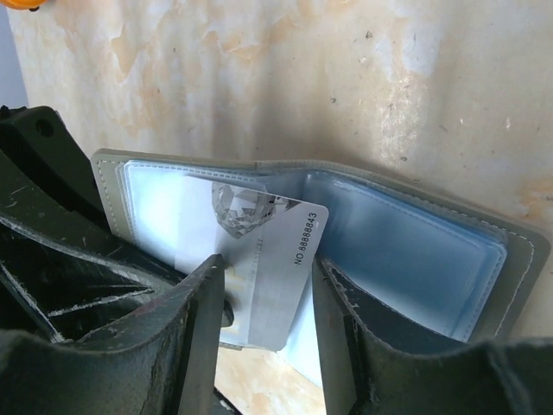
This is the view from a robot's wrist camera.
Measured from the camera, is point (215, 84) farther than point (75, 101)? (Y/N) N.
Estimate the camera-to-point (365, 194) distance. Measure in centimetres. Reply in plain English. 12.6 cm, roughly.
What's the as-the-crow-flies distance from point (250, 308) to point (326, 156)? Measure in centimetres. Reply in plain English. Just about 7.2 cm.
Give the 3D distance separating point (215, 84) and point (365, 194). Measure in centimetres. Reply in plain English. 10.9 cm
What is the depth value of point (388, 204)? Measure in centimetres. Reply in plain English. Maybe 12.2 cm.
